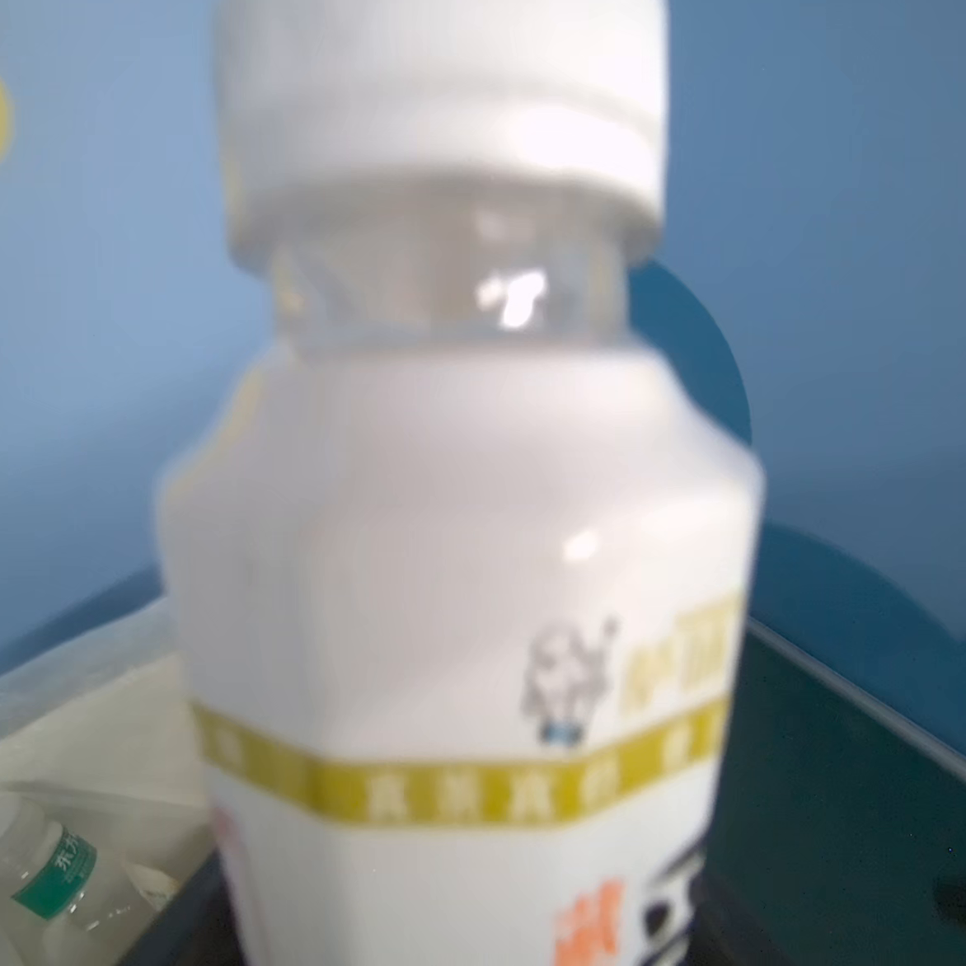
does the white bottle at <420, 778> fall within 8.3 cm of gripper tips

Yes

